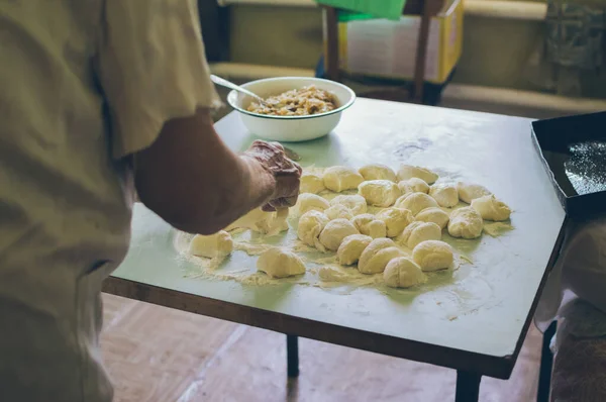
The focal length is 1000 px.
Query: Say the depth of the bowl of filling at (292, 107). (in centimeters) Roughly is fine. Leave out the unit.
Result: 188
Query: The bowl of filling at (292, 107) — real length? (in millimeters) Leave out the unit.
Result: 228
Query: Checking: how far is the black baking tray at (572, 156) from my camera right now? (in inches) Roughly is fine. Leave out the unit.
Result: 70
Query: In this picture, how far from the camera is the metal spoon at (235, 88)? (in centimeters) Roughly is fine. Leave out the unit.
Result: 190
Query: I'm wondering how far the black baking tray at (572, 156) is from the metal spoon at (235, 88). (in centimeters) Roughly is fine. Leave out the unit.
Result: 63
